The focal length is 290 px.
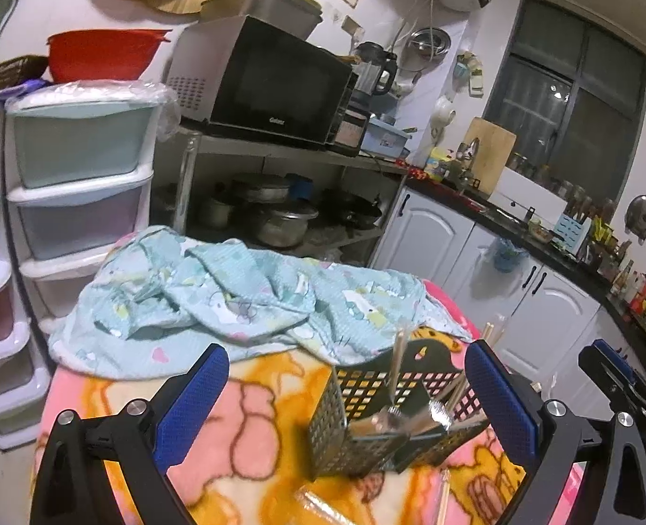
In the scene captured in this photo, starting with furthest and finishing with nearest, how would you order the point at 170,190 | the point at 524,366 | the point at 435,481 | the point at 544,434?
the point at 524,366
the point at 170,190
the point at 435,481
the point at 544,434

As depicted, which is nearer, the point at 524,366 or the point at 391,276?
the point at 391,276

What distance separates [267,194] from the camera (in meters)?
0.920

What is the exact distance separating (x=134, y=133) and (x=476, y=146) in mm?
1718

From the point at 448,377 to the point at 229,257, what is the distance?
38.7cm

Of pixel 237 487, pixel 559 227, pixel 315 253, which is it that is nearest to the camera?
pixel 237 487

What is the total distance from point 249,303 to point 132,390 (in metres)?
0.210

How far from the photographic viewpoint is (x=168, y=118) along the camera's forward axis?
492 mm

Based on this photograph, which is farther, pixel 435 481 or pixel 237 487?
pixel 435 481

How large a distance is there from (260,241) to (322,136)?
389mm

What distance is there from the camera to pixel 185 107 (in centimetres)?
57.0

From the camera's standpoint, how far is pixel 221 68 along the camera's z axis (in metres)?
0.478

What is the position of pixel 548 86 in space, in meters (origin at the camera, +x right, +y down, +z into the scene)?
(1.587, -1.297, 1.326)

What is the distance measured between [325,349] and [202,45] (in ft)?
2.362

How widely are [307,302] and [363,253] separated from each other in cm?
121.0

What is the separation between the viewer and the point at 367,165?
1.053 m

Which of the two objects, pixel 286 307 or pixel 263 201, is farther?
pixel 263 201

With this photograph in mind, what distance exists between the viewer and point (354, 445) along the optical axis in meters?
0.211

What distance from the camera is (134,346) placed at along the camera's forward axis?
1.005 ft

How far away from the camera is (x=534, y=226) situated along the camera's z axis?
137.8cm

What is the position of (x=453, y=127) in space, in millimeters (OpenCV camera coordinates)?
(879, -933, 1698)

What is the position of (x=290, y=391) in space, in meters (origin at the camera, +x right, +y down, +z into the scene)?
(-0.043, 0.166, 0.350)

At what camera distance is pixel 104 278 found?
361mm
